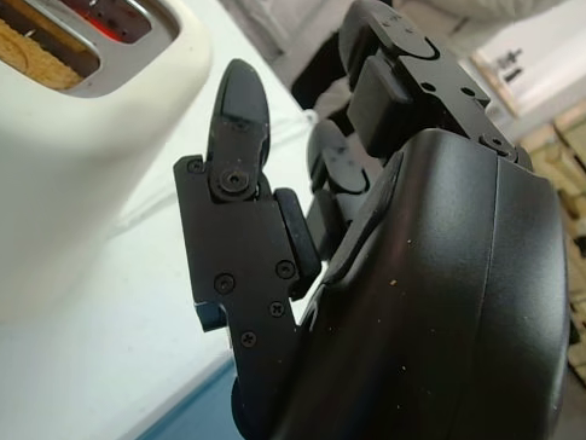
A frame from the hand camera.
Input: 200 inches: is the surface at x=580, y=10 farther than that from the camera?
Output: No.
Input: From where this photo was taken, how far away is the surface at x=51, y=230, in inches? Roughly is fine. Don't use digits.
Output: Six inches.
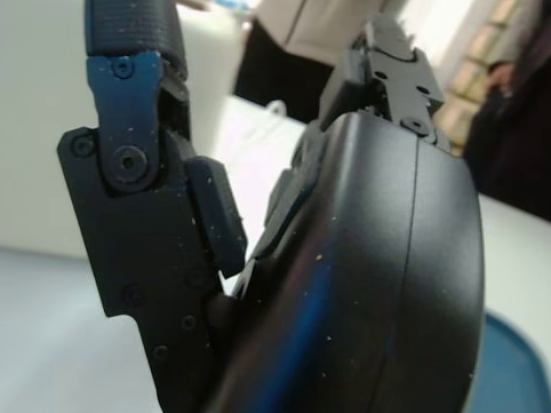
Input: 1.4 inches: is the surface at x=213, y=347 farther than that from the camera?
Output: Yes.
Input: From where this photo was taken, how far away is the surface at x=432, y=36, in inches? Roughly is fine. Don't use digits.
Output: One hundred sixteen inches.
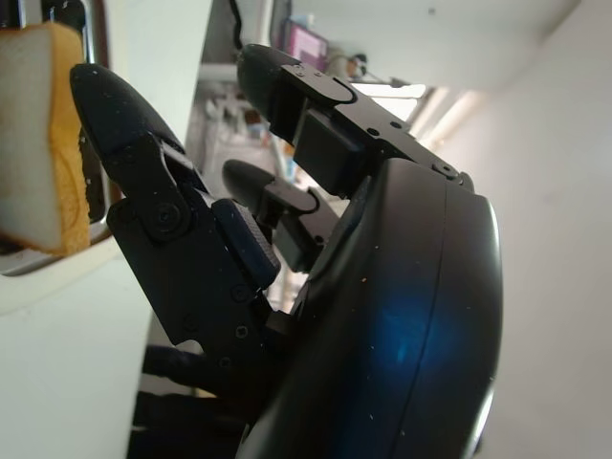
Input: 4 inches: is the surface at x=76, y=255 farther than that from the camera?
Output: Yes.
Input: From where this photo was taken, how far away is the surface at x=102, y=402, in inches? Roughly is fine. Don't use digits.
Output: Eighteen inches.
